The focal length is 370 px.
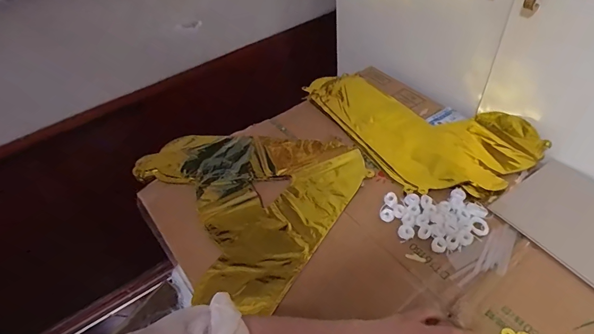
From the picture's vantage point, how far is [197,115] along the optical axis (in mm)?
1072

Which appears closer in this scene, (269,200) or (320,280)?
(320,280)

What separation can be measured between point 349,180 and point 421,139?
165 mm

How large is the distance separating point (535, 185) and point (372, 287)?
1.066ft

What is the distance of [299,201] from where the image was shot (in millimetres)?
600

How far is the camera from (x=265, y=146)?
2.268 ft

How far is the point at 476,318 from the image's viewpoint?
457 millimetres

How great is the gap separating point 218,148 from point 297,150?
15.3 cm

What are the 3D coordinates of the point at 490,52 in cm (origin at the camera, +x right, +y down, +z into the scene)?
(33.3, -19.7, 63.4)

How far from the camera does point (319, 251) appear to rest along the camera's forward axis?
0.538 meters

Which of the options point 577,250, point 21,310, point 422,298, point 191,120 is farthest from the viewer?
point 191,120

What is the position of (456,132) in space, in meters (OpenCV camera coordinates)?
(0.296, -0.064, 0.683)

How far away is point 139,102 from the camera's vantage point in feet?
3.100

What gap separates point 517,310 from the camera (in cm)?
46.2

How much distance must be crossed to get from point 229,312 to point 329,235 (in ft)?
0.698

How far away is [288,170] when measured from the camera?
64.0cm

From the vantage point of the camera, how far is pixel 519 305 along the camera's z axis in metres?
0.466

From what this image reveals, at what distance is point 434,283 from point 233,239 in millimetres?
296

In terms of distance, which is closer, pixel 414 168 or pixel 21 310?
pixel 414 168

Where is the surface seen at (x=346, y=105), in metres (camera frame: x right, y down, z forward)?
(0.102, -0.127, 0.764)

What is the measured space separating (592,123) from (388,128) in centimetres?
31.0

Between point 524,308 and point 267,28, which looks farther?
point 267,28

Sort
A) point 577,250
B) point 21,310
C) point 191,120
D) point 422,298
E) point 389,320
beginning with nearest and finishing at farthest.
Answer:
1. point 389,320
2. point 422,298
3. point 577,250
4. point 21,310
5. point 191,120
